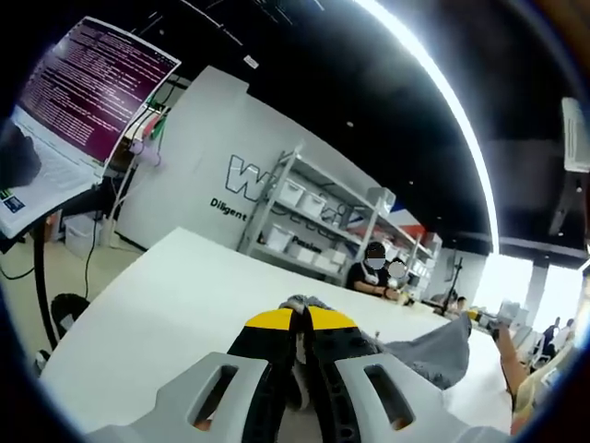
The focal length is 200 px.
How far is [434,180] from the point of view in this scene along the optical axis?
112.57 inches

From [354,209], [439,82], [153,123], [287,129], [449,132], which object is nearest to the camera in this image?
[439,82]

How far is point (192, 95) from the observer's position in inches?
75.38

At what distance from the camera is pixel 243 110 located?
2.387 m

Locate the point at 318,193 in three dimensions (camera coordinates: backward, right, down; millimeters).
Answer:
(-3077, 316, -452)

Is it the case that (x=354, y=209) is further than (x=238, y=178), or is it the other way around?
(x=354, y=209)

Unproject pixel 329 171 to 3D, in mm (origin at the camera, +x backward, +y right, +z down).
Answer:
(-3127, 511, -834)

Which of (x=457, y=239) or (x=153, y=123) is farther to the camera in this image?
(x=457, y=239)

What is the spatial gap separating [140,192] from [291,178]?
6.943ft

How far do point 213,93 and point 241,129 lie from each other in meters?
0.700

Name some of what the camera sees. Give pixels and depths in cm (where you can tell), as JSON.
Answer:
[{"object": "towel", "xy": [429, 341]}, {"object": "laptop screen", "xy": [88, 78]}, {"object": "white table", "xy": [175, 295], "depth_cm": 27.8}]

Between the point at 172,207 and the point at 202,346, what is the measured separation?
2.416 m

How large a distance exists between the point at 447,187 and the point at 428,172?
610 mm

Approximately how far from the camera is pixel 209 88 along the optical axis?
2.015 meters

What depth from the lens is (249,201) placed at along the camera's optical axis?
2.630 metres

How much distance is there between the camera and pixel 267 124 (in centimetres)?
259.8

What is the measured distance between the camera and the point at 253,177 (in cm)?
262.4

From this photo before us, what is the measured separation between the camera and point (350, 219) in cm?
341.6
